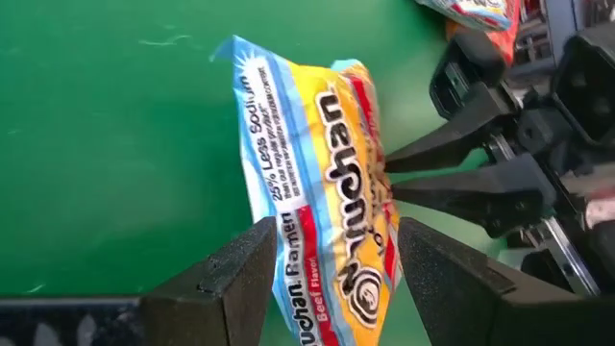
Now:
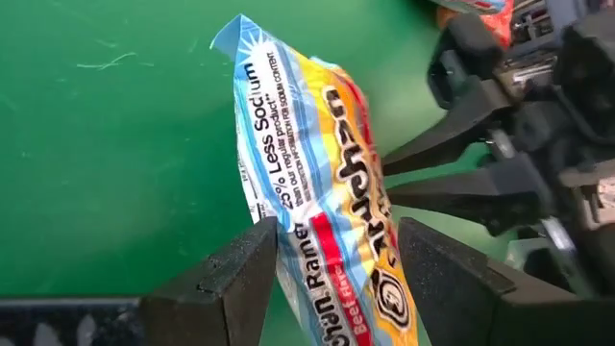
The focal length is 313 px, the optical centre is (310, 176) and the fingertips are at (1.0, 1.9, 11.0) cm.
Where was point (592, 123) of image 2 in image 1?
[587, 130]
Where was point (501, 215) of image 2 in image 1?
[502, 215]
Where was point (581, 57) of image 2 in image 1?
[582, 65]
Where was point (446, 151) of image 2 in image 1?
[449, 154]
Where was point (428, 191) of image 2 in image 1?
[433, 187]
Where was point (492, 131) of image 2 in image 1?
[494, 136]
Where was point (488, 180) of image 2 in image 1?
[493, 177]
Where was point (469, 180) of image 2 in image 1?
[475, 177]
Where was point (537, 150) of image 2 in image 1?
[539, 153]
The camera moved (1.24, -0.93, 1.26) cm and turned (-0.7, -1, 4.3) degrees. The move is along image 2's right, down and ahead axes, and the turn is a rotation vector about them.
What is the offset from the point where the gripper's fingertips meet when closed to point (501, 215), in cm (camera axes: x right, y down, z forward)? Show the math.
Same point in image 1: (502, 215)
Lens distortion: small
Corrected for the turn = (502, 215) rotated by (0.7, 1, -4.3) degrees = (512, 197)
Shift in y = 197 - 215 = -18 px
Pixels from centre = 197 - 176 = 21 px
Depth = (focal length * move down - pixels from centre * move ahead) / shift = (313 * (-0.93) - 21 * 1.26) / (-18) = (-291.09 - 26.46) / (-18) = -317.55 / (-18) = 17.6 cm
Right of the camera = (x - centre x) * depth / focal length = (501 - 310) * 17.6 / 313 = 10.7 cm
Down from the camera = (y - centre y) * depth / focal length = (215 - 176) * 17.6 / 313 = 2.2 cm
From the fingertips = (right, down, depth) - fingertips = (10.7, 2.2, 17.6) - (1.0, 1.9, 11.0) = (9.7, 0.3, 6.6) cm
Is that point where the fingertips would close? no
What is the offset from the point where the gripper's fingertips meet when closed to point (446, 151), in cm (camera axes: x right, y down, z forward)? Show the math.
Same point in image 1: (449, 154)
Lens distortion: small
Corrected for the turn = (449, 154) rotated by (0.7, 1, -4.3) degrees = (454, 139)
Shift in y = 139 - 151 = -12 px
Pixels from centre = 139 - 176 = -37 px
Depth = (focal length * move down - pixels from centre * move ahead) / shift = (313 * (-0.93) - (-37) * 1.26) / (-12) = (-291.09 - (-46.62)) / (-12) = -244.47 / (-12) = 20.4 cm
Right of the camera = (x - centre x) * depth / focal length = (446 - 310) * 20.4 / 313 = 8.9 cm
Down from the camera = (y - centre y) * depth / focal length = (151 - 176) * 20.4 / 313 = -1.6 cm
From the fingertips = (right, down, depth) - fingertips = (8.9, -1.6, 20.4) - (1.0, 1.9, 11.0) = (7.9, -3.5, 9.4) cm
Is that point where the fingertips would close? no
